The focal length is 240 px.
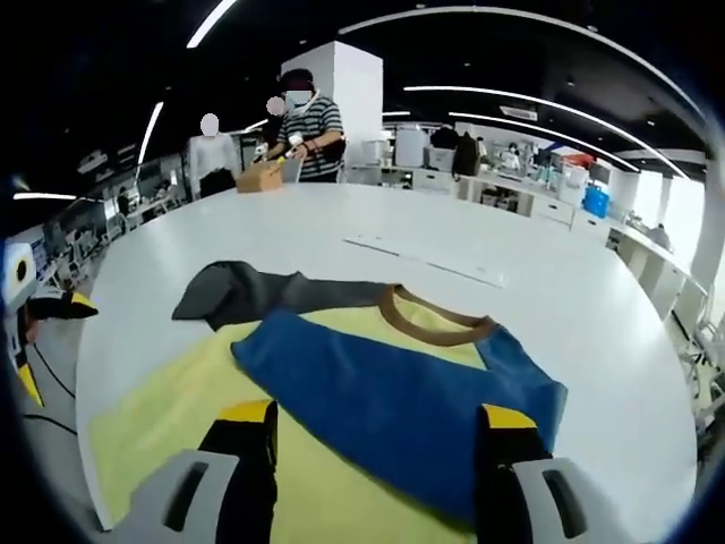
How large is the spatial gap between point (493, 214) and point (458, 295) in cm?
52.6

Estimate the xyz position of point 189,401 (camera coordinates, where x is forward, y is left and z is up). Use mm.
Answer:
(155, 166, -99)

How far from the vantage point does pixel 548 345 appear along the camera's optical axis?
216mm

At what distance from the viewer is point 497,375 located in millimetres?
185

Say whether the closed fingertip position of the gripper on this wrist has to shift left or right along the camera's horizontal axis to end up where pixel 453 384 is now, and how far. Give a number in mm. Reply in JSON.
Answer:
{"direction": "right", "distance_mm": 56}

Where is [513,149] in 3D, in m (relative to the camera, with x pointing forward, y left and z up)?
(4.062, -3.242, 3.314)

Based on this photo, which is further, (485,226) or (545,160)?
(545,160)

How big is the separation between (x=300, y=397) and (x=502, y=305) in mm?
259

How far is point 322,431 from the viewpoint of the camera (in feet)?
0.50

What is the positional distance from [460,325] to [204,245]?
57.4cm

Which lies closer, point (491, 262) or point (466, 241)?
point (491, 262)

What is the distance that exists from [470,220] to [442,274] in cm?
34.1

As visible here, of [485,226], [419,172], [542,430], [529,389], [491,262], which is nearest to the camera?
[542,430]

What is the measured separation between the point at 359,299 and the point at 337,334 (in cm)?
6.4

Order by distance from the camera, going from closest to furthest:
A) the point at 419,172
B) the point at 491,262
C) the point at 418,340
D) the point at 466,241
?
the point at 418,340 → the point at 491,262 → the point at 466,241 → the point at 419,172

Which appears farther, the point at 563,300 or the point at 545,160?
the point at 545,160

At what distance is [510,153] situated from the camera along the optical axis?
393.3cm

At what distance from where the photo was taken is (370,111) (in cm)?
247.4

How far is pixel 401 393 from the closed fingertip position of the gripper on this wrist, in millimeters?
56

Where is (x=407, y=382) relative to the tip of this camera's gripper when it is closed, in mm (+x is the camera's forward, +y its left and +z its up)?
(58, -17, -18)

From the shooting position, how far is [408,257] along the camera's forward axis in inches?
15.27

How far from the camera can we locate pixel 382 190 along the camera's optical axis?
90.6 centimetres

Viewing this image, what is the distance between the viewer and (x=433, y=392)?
0.577 ft

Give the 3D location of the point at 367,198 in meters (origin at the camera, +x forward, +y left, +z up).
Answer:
(0.765, 0.016, 0.318)

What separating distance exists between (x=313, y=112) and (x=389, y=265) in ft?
4.63

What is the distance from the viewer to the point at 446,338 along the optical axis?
228 mm

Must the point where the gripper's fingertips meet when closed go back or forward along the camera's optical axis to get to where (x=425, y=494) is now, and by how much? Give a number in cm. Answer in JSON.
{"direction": "back", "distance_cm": 1.9}
